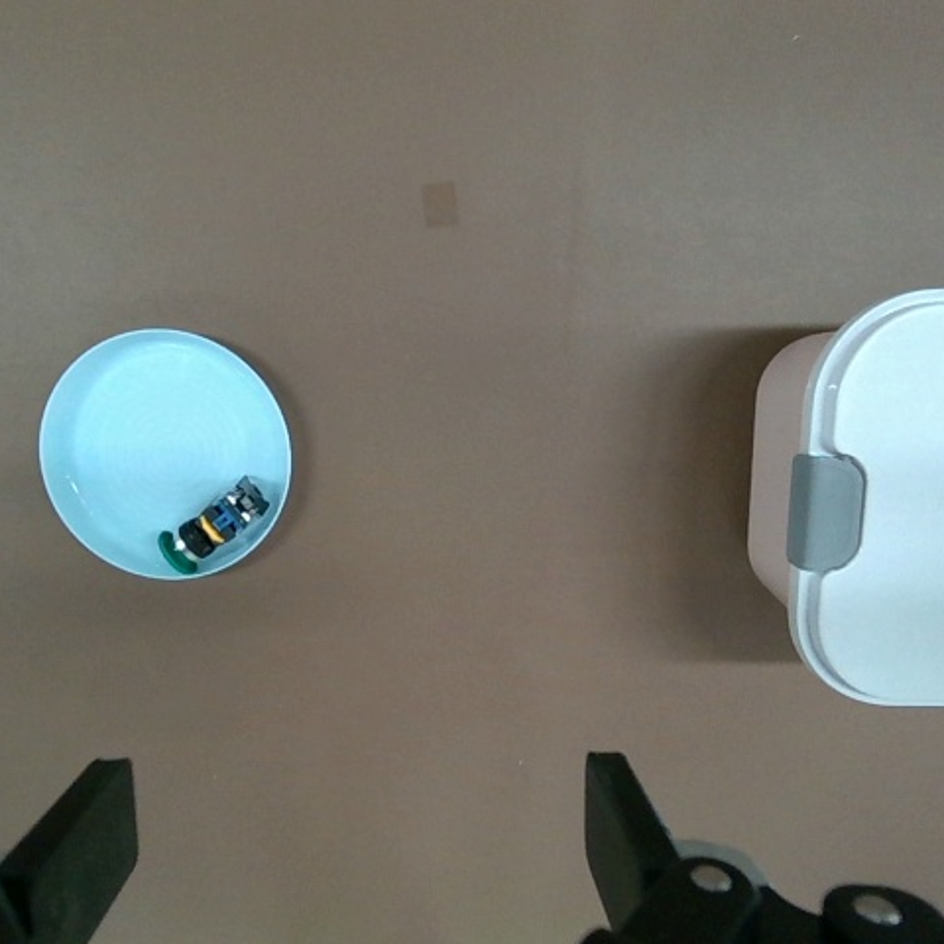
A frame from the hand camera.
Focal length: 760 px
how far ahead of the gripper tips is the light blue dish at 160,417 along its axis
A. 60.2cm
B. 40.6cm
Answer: B
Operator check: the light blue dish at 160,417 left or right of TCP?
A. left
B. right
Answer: A
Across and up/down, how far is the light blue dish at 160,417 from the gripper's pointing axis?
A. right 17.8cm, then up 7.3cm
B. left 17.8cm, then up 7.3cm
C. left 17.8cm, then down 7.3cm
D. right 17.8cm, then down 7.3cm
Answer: B
